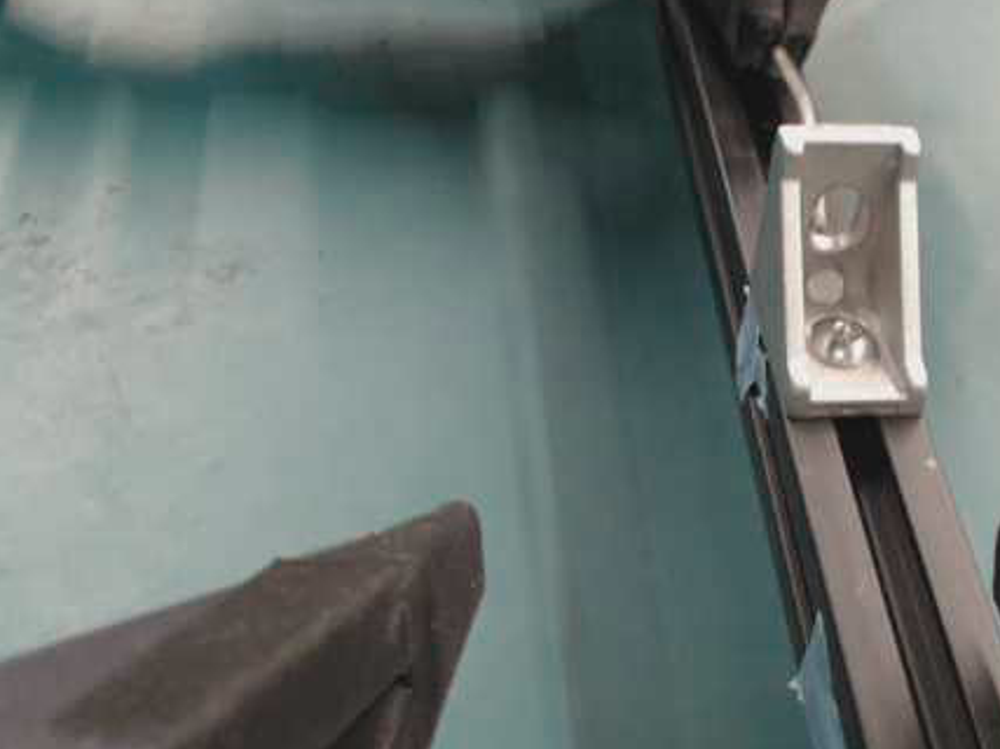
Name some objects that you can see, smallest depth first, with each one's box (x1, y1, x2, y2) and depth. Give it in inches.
silver metal corner bracket: [752, 122, 927, 419]; 8.2 in
blue tape piece: [735, 302, 768, 414]; 8.5 in

